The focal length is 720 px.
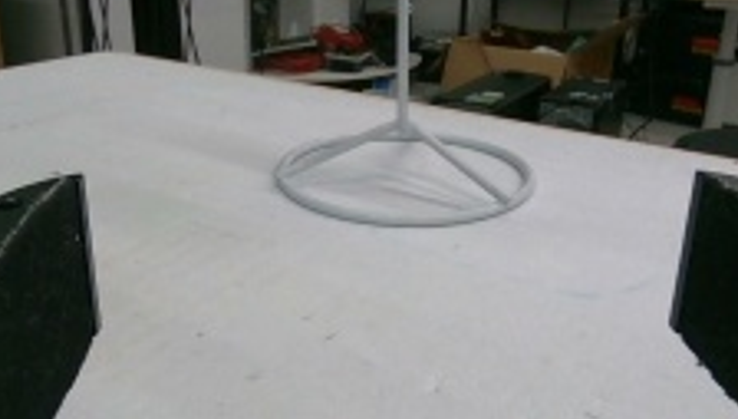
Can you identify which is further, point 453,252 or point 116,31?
point 116,31

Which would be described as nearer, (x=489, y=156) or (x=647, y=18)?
(x=489, y=156)

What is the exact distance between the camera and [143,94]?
556mm

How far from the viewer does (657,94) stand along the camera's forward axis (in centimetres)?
279.8

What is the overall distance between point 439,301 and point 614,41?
105.40 inches

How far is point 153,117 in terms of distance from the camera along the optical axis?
49.6 cm

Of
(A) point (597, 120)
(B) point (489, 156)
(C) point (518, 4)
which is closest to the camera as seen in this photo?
(B) point (489, 156)

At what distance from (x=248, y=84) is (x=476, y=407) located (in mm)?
428

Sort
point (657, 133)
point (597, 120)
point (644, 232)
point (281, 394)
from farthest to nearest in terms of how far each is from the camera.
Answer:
point (657, 133) > point (597, 120) > point (644, 232) > point (281, 394)

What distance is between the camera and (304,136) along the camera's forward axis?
455 mm

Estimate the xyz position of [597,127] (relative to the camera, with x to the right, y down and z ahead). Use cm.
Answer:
(55.2, -20.2, 178.6)

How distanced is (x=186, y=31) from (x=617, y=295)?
4.588 ft

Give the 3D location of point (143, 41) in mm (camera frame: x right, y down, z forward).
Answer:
(-482, -358, 1480)

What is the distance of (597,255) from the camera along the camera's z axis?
12.07 inches

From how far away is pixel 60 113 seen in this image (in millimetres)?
500

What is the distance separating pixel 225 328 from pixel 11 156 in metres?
0.243

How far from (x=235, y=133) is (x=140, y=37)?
45.18 inches

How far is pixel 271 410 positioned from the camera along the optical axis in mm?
208

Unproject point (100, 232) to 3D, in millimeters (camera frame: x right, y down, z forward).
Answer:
(-122, 10, 317)

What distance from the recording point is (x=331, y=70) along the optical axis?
301.5 cm

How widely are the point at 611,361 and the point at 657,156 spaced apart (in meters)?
0.222

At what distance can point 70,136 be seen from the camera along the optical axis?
450 millimetres

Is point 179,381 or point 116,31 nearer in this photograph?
point 179,381
